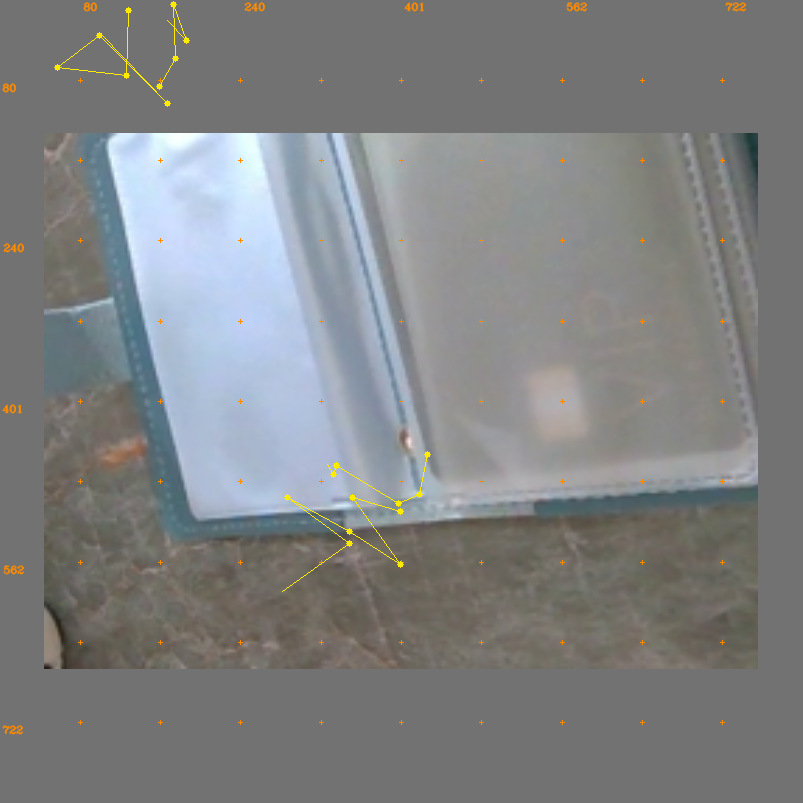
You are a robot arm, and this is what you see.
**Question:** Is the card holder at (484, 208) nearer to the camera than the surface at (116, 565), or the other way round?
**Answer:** The card holder at (484, 208)

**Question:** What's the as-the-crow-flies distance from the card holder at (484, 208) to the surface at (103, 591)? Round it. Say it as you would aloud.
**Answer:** Seventeen centimetres

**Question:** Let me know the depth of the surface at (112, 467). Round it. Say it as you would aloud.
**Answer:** Twenty-three centimetres

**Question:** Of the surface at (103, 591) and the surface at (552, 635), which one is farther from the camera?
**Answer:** The surface at (103, 591)

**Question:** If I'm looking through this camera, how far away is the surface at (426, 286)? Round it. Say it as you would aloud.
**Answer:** Fifteen centimetres

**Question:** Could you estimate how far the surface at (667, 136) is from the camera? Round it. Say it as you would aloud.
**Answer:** Twelve centimetres

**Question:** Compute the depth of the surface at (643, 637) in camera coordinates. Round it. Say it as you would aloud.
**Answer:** Fifteen centimetres

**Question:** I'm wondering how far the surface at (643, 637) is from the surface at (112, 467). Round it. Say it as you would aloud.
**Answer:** Fifteen centimetres

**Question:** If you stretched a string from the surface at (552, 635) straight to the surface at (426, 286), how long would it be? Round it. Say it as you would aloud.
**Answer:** Seven centimetres

